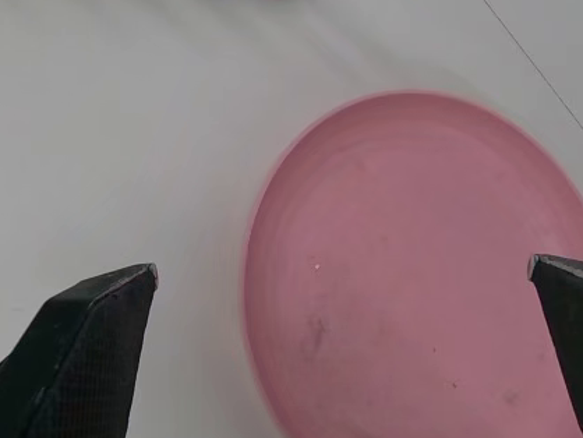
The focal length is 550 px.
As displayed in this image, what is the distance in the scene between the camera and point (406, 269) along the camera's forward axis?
0.266 m

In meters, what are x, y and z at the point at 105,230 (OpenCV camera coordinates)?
(-0.077, 0.005, 0.228)

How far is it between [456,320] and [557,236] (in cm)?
7.7

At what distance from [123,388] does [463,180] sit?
236 mm

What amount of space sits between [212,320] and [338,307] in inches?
2.22

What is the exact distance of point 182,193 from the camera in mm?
242

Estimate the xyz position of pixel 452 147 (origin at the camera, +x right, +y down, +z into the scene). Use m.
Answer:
(0.084, -0.037, 0.288)

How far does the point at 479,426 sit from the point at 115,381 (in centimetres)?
21.9

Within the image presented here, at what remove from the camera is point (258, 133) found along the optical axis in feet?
0.857

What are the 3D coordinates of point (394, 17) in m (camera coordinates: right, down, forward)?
(0.057, -0.112, 0.307)

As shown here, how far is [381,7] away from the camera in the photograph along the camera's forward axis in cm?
30.5

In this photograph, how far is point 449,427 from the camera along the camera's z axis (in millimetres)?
250

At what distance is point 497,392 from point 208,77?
20.4cm

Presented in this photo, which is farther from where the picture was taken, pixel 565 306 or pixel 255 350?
pixel 255 350

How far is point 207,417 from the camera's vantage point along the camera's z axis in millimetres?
223

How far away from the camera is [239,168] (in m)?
0.254

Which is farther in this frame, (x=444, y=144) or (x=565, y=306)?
(x=444, y=144)

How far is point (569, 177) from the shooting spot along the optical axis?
322 millimetres

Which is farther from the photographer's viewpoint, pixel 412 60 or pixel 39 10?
pixel 412 60

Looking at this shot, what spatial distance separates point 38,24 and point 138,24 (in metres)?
0.043

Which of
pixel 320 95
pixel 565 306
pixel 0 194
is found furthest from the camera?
pixel 320 95

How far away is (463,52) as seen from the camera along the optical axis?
31.8 cm

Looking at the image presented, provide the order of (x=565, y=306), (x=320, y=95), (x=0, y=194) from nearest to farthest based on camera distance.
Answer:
1. (x=565, y=306)
2. (x=0, y=194)
3. (x=320, y=95)
